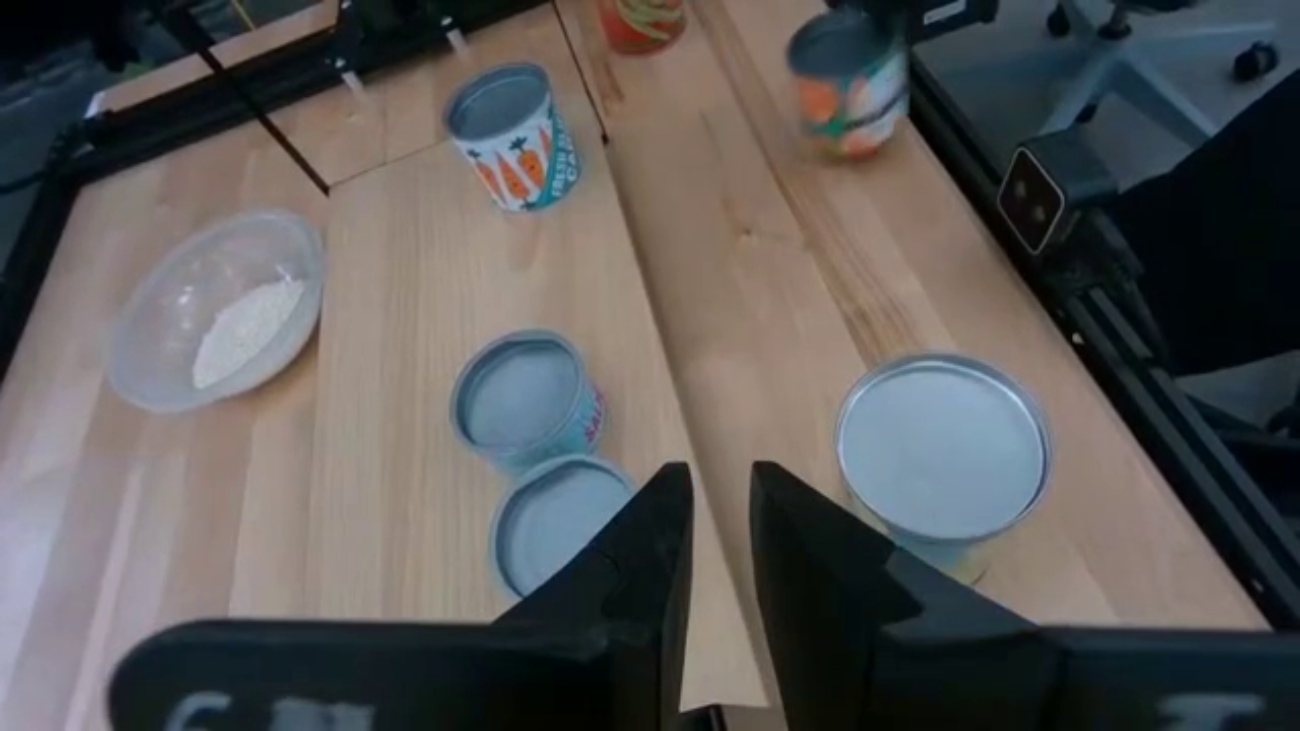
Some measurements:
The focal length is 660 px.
required jaw opening for the can located at (502, 120) (mm) = 57
the can located at (502, 120) depth from viewpoint (mm) = 362
the can located at (502, 120) length estimate (mm) = 83
